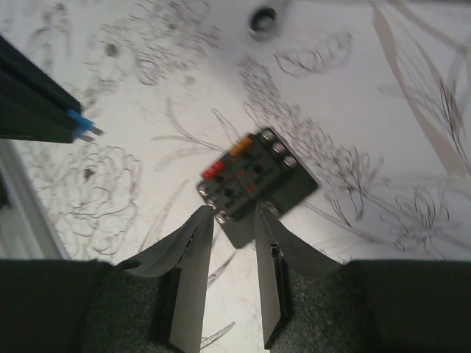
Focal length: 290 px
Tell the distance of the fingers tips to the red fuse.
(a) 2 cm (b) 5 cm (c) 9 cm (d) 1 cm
c
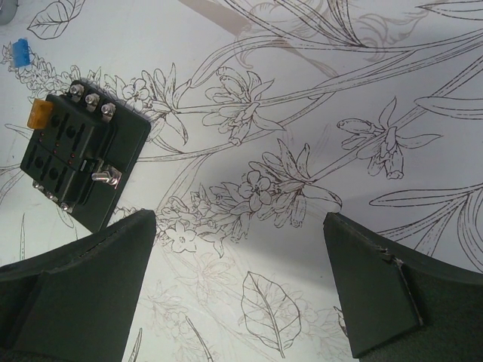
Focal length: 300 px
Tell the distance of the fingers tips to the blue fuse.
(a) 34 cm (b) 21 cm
b
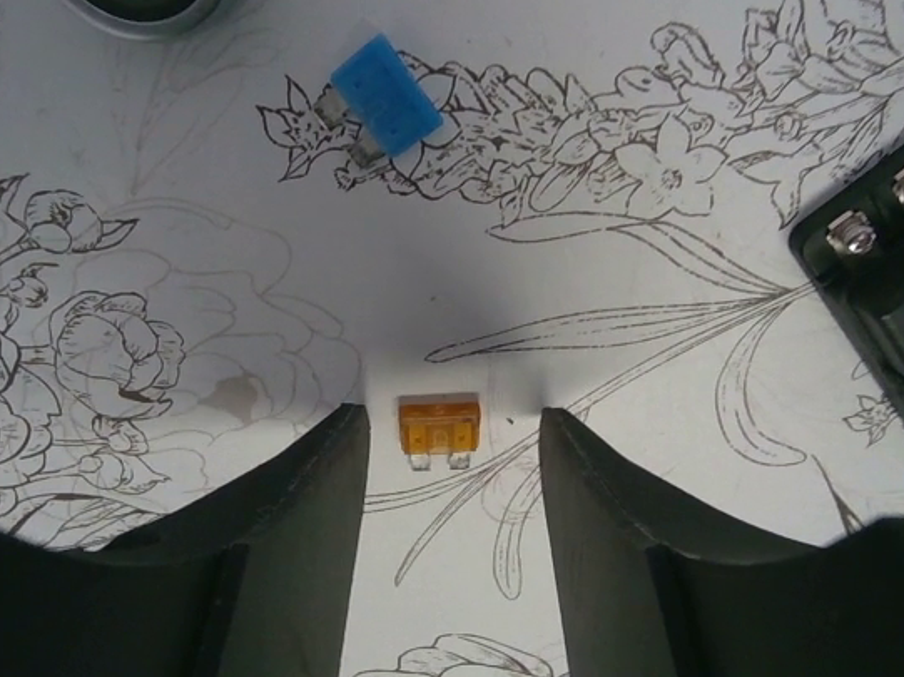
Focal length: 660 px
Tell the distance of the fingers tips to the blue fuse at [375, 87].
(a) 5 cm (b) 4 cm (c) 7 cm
c
